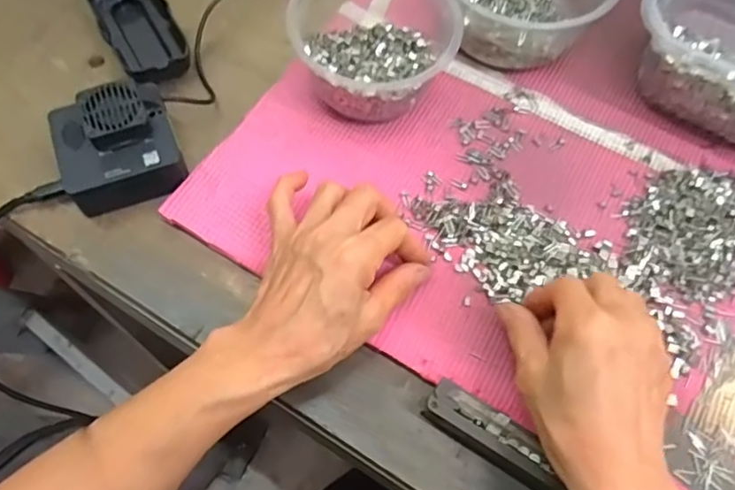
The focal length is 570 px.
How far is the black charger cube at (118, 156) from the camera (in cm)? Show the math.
Endpoints: (57, 166), (173, 131)
Physical size ≈ 8.4 cm
Size in pixels = sqrt((173 - 57)^2 + (166 - 131)^2) = 121 px
Depth = focal length * physical size / size in pixels = 570 * 8.4 / 121 = 39.6 cm
